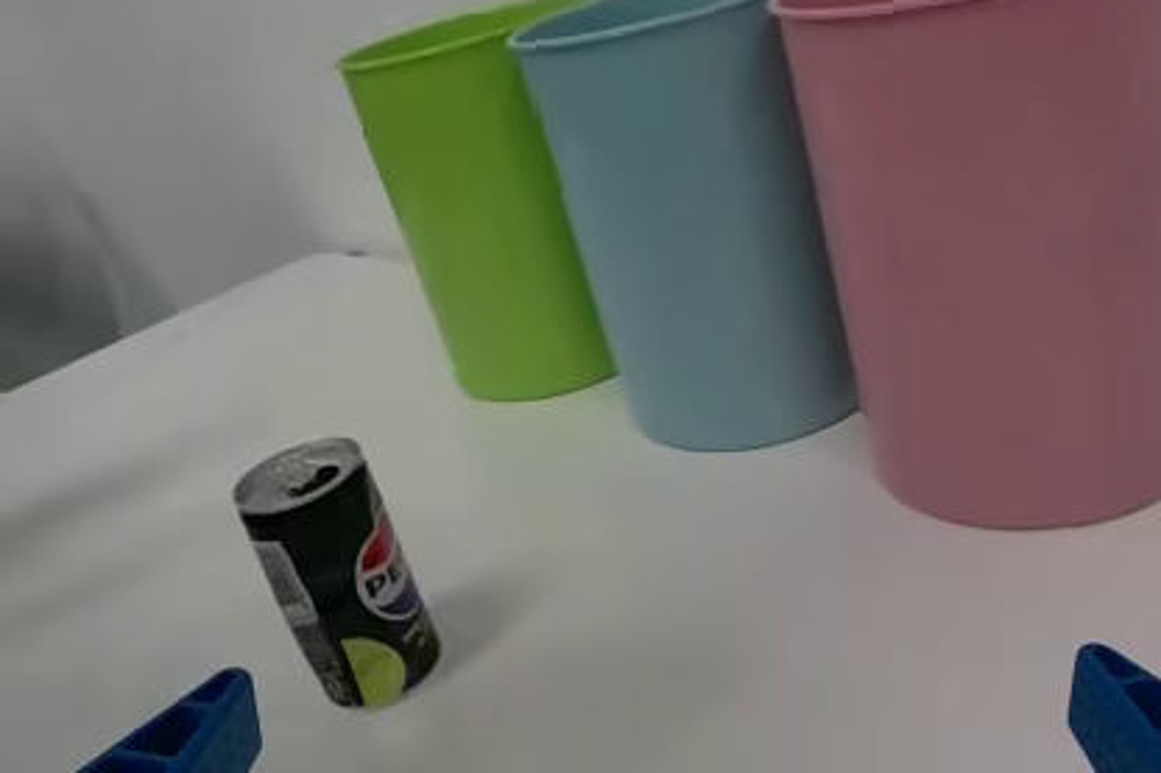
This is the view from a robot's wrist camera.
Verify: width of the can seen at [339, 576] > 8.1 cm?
no
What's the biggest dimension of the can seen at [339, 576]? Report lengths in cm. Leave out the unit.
11.3
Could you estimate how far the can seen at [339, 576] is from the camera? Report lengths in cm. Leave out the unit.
43.0
